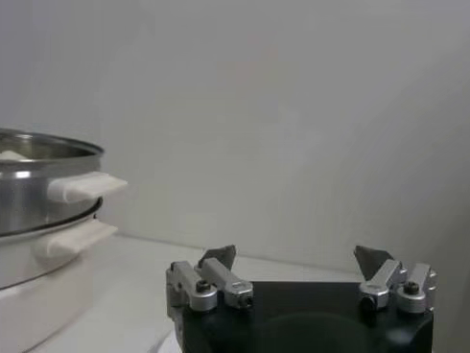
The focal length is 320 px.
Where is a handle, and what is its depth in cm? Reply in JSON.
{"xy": [87, 186], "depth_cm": 33.6}
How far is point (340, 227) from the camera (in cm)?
67.5
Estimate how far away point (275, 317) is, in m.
0.137
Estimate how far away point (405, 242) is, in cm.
67.1
